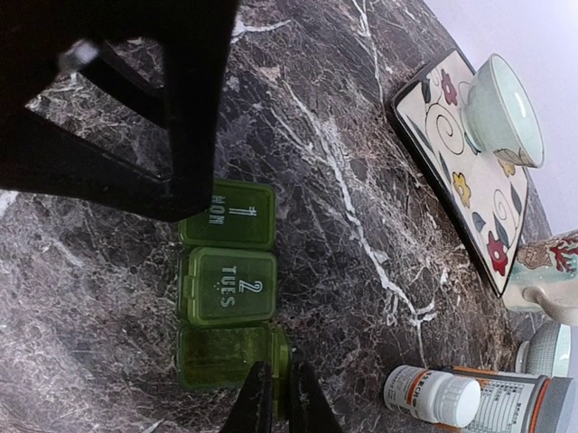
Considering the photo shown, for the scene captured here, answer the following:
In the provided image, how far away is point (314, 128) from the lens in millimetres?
188

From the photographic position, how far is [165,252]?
13.5 cm

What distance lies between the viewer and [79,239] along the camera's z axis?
4.62 inches

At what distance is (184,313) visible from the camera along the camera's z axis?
0.104 m

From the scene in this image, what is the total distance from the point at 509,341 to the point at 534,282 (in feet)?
0.295

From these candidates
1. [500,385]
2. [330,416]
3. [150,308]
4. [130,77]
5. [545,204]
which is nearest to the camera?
[330,416]

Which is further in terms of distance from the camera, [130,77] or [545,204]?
[545,204]

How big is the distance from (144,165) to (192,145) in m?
0.090

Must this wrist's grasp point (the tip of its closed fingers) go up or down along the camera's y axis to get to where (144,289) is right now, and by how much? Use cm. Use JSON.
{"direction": "up", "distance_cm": 2.0}

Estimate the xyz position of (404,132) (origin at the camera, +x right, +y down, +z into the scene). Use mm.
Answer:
(89, -61, 206)

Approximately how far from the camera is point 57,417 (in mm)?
94

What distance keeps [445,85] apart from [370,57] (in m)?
0.096

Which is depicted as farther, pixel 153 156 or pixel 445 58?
pixel 445 58

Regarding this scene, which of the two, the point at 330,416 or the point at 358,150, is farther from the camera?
the point at 358,150

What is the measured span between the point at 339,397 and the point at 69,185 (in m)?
0.173

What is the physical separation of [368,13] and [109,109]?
258mm

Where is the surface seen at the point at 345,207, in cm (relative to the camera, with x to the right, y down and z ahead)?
(4.0, -0.6, 18.7)

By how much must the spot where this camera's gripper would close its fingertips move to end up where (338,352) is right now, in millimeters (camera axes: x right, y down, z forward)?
(33, 26, 71)

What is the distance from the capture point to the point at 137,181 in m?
0.070

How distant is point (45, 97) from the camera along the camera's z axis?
0.118m

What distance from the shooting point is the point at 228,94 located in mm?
165

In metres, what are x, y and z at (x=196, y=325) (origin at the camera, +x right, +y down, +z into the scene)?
(-0.030, 0.039, 0.103)

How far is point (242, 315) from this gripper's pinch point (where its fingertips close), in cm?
2.7

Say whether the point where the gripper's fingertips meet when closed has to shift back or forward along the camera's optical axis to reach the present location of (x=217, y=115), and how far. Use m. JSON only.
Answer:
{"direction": "back", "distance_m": 0.038}

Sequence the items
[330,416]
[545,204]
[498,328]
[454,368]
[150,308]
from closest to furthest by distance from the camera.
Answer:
1. [330,416]
2. [150,308]
3. [454,368]
4. [498,328]
5. [545,204]

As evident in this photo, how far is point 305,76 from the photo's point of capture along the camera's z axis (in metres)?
0.194

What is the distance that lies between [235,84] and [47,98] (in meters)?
0.106
